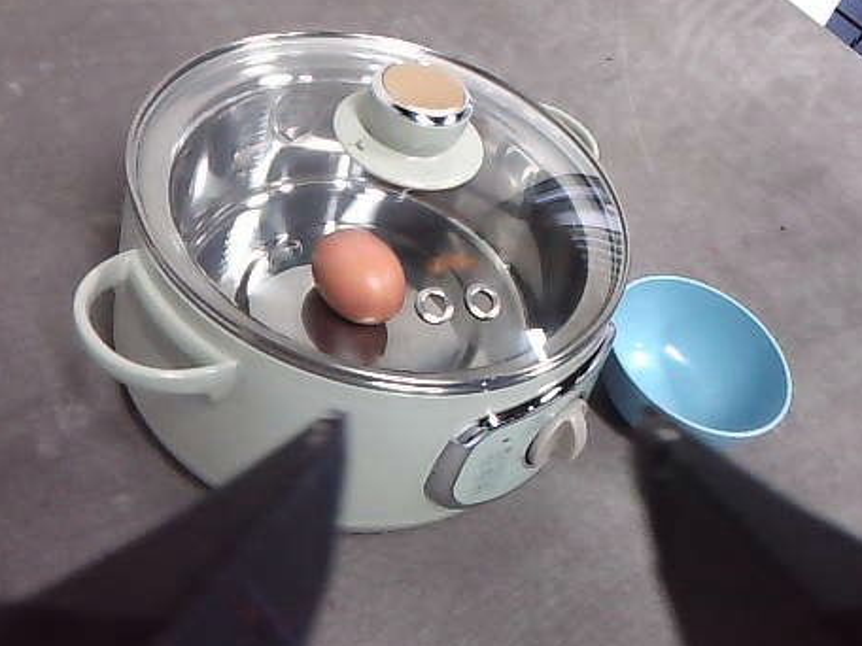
By how much should the gripper move forward to bring its tips level with the lid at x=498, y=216? Reply in plain English.

Around 38.2cm to go.

Do you know how far the fingertips are from the steamer? Reply in plain English.

The fingertips are 23.6cm from the steamer.

To center the gripper on the brown egg, go left or right? Reply in plain English.

Easy: left.

How far must the arm move sideways so the gripper is aligned with the blue plate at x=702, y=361? Reply in plain English.

13.7cm right, approximately.

how much further forward from fingertips to the blue plate
Reply in plain English.

Close to 38.6cm.

what's the forward distance to the brown egg from the fingertips along the approach axis
Reply in plain English.

Still 30.0cm.

